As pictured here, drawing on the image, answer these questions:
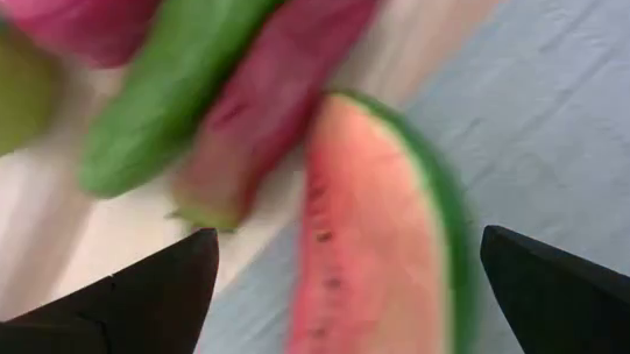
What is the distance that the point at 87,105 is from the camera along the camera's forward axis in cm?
18.1

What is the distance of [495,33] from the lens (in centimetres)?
14.1

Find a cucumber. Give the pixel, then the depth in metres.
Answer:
[183,83], 0.140 metres

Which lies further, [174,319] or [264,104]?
[264,104]

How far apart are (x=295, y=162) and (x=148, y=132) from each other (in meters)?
0.059

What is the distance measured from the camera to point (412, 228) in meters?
0.111

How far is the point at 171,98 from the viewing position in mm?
142

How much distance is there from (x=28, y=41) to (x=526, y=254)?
0.667 feet

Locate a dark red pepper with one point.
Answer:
[277,94]

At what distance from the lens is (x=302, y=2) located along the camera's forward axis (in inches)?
5.26

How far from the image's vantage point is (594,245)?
13.5cm

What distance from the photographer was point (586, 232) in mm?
136

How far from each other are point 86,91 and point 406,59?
0.493ft

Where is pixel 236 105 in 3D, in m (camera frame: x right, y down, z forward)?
(-0.028, -0.025, 0.133)

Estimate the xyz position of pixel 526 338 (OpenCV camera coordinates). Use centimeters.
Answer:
(5.0, 3.8, 8.8)

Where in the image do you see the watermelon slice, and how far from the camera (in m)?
(382,246), 0.117 m

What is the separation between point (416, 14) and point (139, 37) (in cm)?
10.9

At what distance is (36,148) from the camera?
18.9cm

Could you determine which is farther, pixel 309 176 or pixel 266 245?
pixel 266 245

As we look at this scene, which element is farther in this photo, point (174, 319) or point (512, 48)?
point (512, 48)
